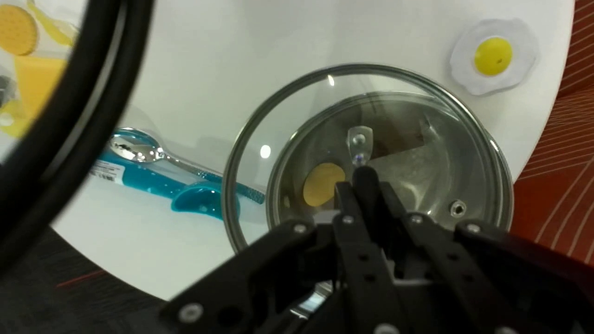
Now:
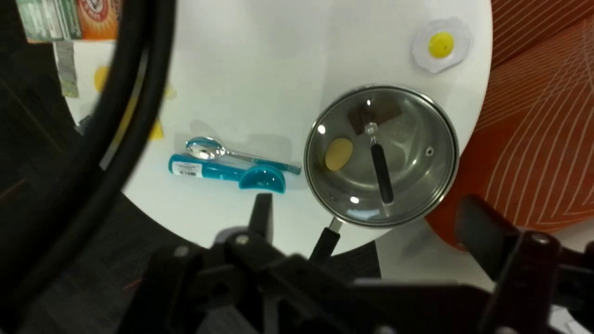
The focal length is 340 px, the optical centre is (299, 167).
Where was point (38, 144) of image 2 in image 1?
out of view
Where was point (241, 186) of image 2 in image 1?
[175, 207]
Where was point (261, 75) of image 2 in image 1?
[230, 55]
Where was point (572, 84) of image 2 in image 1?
out of view
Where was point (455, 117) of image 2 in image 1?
hidden
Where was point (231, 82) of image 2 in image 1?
[186, 58]
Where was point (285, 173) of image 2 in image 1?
[242, 199]
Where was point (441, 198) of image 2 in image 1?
hidden
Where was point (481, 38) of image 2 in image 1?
[551, 56]
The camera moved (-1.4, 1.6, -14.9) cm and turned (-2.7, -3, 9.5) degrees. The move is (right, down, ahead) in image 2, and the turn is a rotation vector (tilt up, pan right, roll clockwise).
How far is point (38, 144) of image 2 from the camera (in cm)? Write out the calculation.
Same point in image 1: out of view, so can't triangulate
Depth by eye: about 137.7 cm
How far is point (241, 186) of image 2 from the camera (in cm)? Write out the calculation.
Same point in image 1: (175, 207)
Lens distortion: small
Corrected for the turn = (175, 207) rotated by (2.7, 3, -9.5) degrees = (202, 208)
Parallax in x = 202 - 241 = -39 px
Pixels from centre = 202 - 299 = -97 px
Depth = (focal length * move right - pixels from centre * move ahead) / parallax = (340 * (-1.4) - (-97) * (-14.9)) / (-39) = (-476 - 1445.3) / (-39) = -1921.3 / (-39) = 49.3 cm
